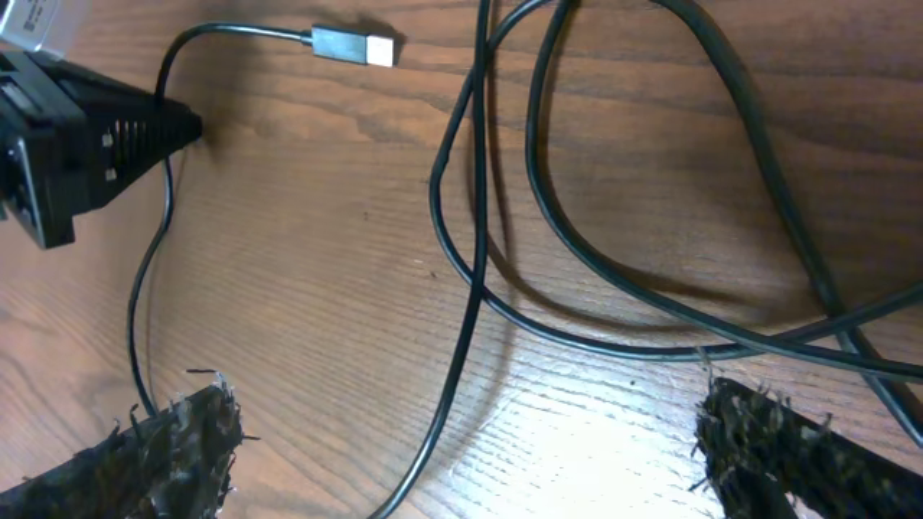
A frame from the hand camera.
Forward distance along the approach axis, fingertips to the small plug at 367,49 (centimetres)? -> 17.8 cm
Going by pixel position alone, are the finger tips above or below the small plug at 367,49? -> Below
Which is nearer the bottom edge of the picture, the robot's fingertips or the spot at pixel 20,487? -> The spot at pixel 20,487
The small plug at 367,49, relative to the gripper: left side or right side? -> Left
